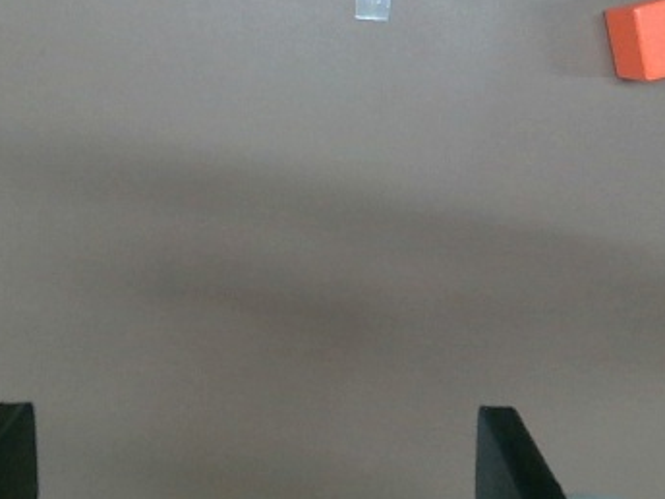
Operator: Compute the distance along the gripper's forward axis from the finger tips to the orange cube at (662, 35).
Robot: The orange cube at (662, 35) is 13.1 inches ahead.
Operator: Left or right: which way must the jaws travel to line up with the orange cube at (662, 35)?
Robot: That's right.
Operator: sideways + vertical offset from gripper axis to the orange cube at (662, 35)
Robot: You'd move 9.5 inches to the right and 4.0 inches up.
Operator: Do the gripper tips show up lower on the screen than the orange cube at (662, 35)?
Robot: Yes.
